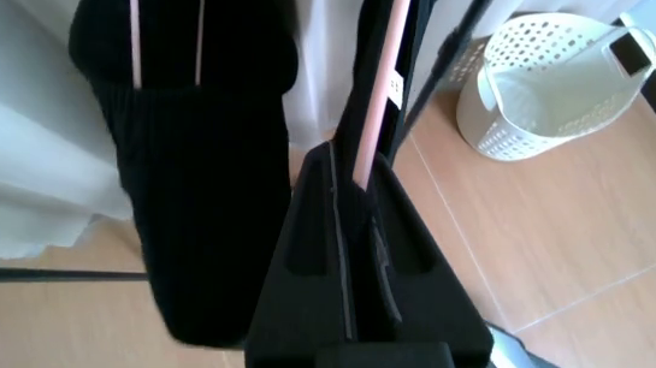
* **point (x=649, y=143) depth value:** 1369 millimetres
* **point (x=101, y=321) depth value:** 1226 millimetres
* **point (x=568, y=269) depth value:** 1260 millimetres
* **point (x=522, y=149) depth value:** 1167 millimetres
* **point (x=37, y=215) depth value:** 1006 millimetres
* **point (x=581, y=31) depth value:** 1128 millimetres
